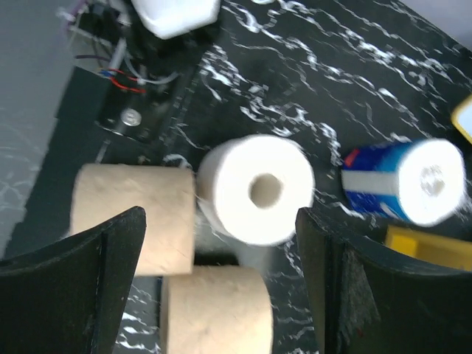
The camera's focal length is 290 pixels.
If you rotated the image a full 360 degrees, which side of the white roll at <256, 180> would the round tan paper roll at <107, 189> be on, left or right?

left

Which way should the round tan paper roll at <107, 189> slide to reach the farther side edge of the photo, left or right?

right

